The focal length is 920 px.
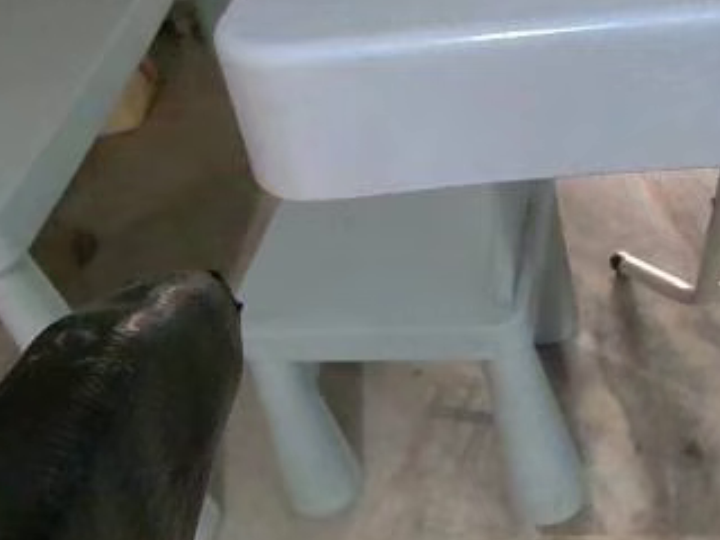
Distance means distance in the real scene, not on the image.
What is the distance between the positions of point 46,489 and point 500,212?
669 mm

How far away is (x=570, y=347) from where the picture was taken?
3.481 feet

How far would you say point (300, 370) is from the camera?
0.875 m

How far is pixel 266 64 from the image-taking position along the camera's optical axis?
8.75 inches

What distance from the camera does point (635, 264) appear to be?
111.5 cm

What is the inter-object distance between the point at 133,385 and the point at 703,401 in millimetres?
972

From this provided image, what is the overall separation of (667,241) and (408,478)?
1.479 feet

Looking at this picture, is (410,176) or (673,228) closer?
(410,176)

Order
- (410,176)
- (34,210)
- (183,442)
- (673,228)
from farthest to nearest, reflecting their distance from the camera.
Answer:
(673,228), (34,210), (410,176), (183,442)

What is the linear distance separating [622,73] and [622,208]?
1.042 m

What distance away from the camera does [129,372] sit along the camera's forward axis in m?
0.079

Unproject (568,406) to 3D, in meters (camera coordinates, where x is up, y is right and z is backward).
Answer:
(-0.152, 0.232, -1.004)

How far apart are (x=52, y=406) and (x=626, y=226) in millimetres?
1166

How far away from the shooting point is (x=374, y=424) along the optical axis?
105.9cm

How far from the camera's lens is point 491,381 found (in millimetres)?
808

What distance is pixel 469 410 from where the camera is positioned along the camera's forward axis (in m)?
1.035

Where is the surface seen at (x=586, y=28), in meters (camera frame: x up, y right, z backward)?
(0.054, 0.050, -0.199)

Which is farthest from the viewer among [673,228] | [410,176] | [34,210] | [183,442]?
[673,228]

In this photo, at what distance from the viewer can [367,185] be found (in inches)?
9.23

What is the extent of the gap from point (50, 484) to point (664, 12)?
17.0 cm

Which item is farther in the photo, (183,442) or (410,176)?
(410,176)

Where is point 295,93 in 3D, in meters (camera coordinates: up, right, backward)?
(0.042, -0.015, -0.224)
